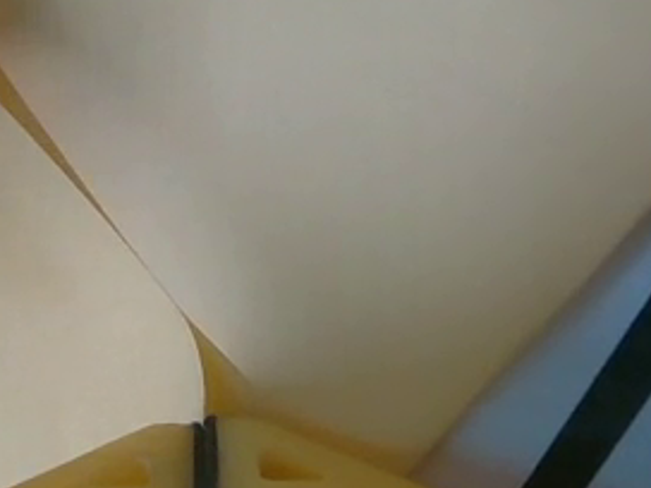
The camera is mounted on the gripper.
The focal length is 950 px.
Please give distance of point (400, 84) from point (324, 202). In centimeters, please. 1.3 cm
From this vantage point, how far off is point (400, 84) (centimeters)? 8.6 cm
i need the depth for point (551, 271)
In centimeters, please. 8.2 cm
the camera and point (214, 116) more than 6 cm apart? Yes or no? yes
